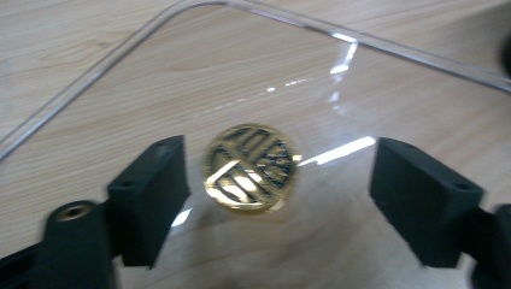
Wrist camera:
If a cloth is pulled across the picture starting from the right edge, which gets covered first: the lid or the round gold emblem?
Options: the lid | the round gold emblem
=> the lid
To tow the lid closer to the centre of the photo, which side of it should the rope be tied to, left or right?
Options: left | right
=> left
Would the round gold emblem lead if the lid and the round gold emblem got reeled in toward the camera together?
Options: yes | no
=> yes
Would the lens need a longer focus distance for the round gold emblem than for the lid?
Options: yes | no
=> no
